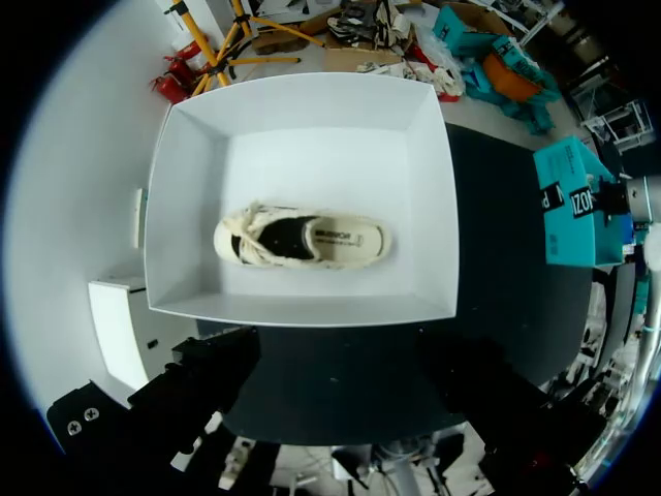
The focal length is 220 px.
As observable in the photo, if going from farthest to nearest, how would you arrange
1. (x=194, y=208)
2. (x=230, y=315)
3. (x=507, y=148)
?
1. (x=507, y=148)
2. (x=194, y=208)
3. (x=230, y=315)

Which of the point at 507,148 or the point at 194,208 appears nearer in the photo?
the point at 194,208

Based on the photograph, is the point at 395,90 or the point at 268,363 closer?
the point at 395,90

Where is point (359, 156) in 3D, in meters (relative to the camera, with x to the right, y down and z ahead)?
(0.039, -0.165, 0.343)

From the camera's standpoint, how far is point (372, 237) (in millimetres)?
308

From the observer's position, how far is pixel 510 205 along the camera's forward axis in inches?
13.76

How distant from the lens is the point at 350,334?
1.132 ft

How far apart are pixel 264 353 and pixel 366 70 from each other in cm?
130.5

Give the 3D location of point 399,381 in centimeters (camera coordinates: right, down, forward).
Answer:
(11.6, 23.8, 34.7)

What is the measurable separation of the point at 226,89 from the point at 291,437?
2.128 feet

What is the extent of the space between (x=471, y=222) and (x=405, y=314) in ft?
0.801

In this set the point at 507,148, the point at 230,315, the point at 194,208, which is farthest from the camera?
the point at 507,148

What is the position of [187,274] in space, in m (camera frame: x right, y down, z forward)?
(-0.247, 0.033, 0.300)

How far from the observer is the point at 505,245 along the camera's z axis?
1.148 ft

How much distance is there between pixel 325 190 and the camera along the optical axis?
343 mm

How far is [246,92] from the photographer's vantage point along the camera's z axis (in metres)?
0.225

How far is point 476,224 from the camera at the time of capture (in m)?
0.349

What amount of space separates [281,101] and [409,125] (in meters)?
0.217

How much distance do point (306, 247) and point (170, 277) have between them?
0.216m

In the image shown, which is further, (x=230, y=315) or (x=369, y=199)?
(x=369, y=199)

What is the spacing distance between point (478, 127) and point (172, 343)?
2.569 m

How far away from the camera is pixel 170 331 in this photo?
1051 millimetres

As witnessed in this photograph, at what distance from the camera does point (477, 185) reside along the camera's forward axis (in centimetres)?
34.8
